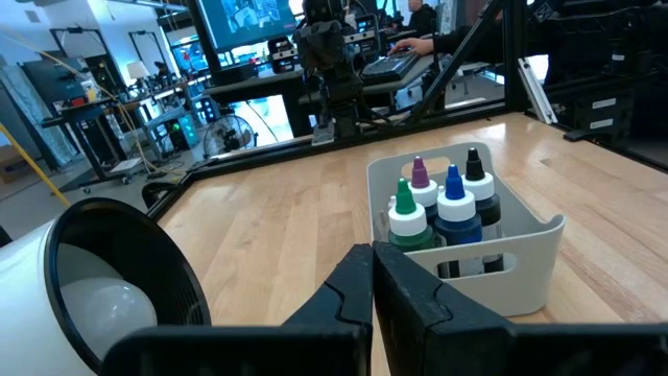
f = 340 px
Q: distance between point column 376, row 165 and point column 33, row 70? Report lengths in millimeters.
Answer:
4953 mm
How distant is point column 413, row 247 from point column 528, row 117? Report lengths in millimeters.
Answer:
About 558 mm, straight-line.
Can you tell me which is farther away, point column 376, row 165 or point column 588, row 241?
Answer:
point column 376, row 165
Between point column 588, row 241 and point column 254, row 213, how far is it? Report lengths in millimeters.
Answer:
Roughly 440 mm.
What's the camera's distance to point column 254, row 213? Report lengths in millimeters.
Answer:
The depth is 550 mm.
